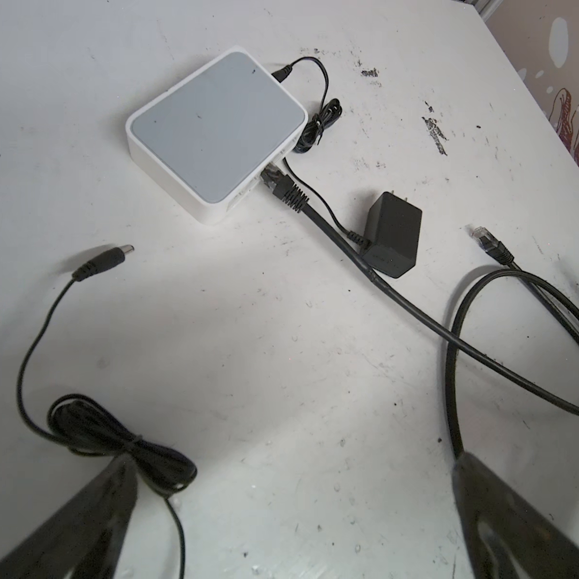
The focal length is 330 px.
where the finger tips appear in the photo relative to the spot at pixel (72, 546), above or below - above
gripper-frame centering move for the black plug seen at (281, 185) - left: 0.5 cm, up: 4.5 cm
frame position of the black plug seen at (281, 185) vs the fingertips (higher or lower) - higher
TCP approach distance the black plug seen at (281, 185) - 15.6 cm
